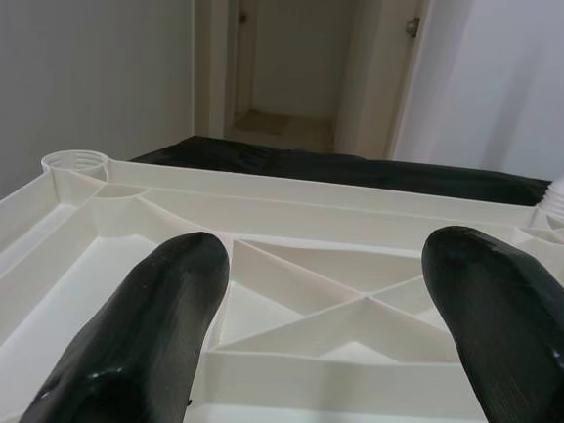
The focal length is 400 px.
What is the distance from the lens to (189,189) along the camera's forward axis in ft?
1.091

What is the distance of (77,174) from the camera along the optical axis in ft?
1.028

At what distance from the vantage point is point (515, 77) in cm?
56.6

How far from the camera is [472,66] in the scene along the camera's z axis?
1.881 ft

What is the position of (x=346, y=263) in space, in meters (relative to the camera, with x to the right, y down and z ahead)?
(0.044, 0.035, 0.268)

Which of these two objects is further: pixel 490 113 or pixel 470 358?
pixel 490 113

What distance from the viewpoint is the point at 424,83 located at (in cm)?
69.0

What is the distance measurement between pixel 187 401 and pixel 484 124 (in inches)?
25.01

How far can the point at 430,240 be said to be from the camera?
99 mm

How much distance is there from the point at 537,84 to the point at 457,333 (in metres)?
0.620

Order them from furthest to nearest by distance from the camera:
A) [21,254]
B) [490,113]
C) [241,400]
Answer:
[490,113] > [21,254] > [241,400]

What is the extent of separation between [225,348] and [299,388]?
1.49 inches

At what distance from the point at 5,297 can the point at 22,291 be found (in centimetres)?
1.1

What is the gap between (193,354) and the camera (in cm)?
7.9

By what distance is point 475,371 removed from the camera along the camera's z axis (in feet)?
0.249

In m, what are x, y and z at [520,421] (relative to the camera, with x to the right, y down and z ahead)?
(0.039, 0.034, 0.063)

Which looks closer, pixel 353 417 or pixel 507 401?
pixel 507 401
